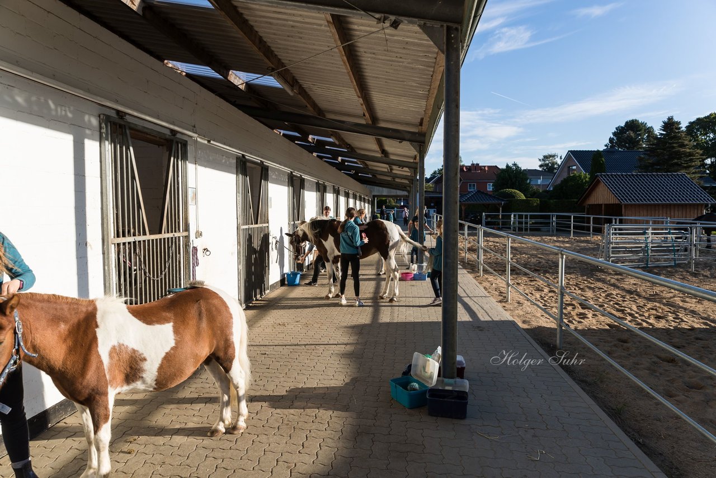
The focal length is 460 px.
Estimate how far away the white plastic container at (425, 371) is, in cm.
399.8
